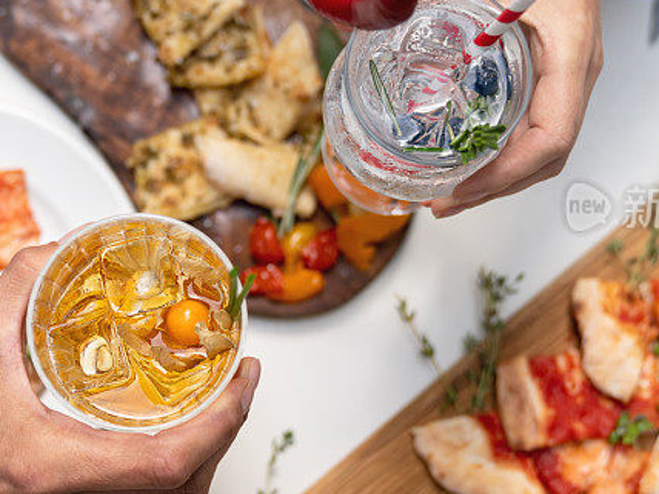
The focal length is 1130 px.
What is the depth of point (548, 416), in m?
0.673
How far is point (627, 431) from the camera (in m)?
0.680
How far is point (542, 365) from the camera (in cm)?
68.5
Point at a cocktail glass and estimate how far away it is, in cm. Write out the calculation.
Position in the image: (422, 100)
Edges: (345, 193), (499, 5)
Span in the image = √((499 − 345)² + (193 − 5)²) = 243 px
Actual span ≈ 10.9 cm
Depth = focal length × actual span ÷ span in the image = 1130 × 10.9 ÷ 243 = 50.7 cm
